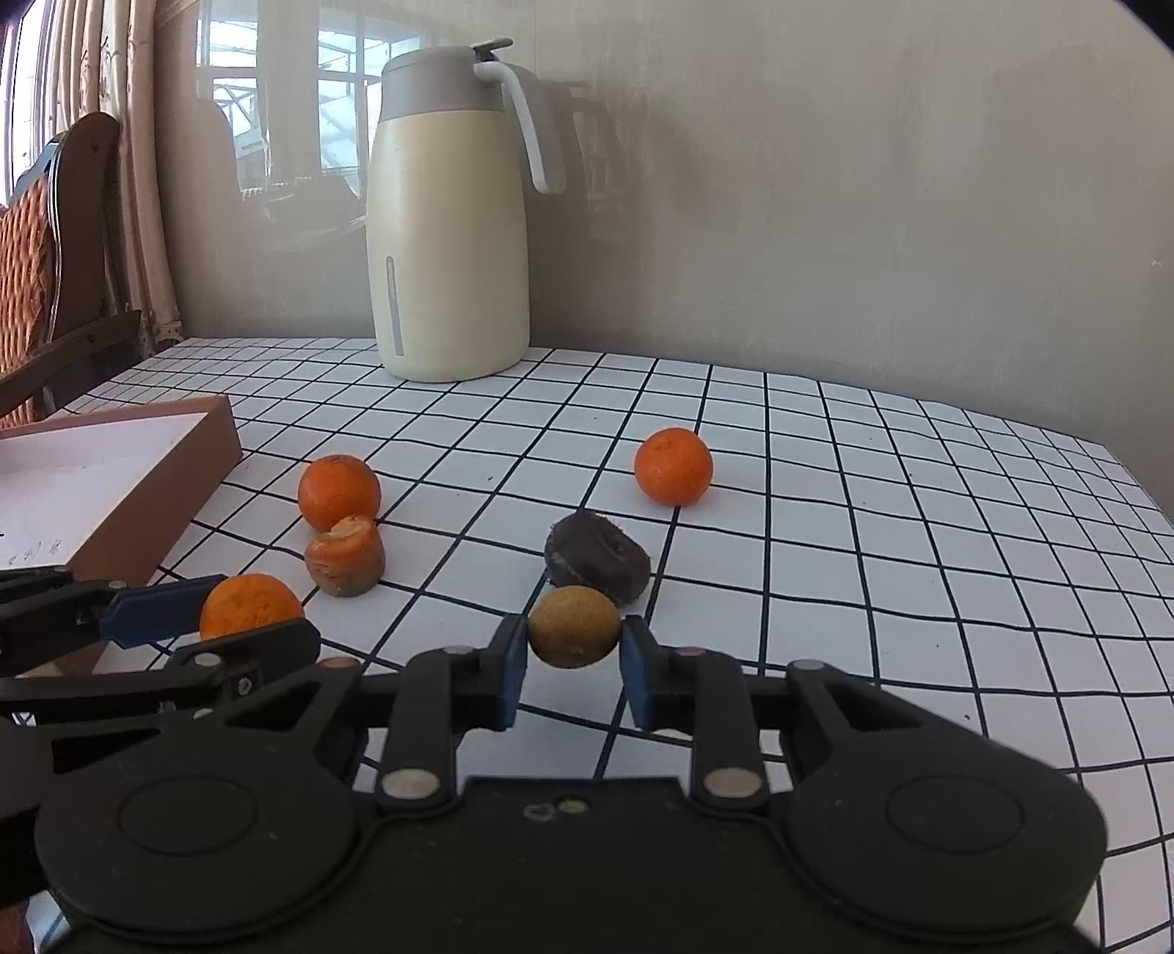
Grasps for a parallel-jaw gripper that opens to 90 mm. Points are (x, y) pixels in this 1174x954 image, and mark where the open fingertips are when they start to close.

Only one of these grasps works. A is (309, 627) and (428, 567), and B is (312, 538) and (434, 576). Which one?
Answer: B

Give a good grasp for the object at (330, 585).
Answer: [[288, 600], [412, 542]]

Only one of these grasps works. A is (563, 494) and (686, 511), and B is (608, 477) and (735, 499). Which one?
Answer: B

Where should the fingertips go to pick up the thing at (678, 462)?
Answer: [[614, 476], [731, 492]]

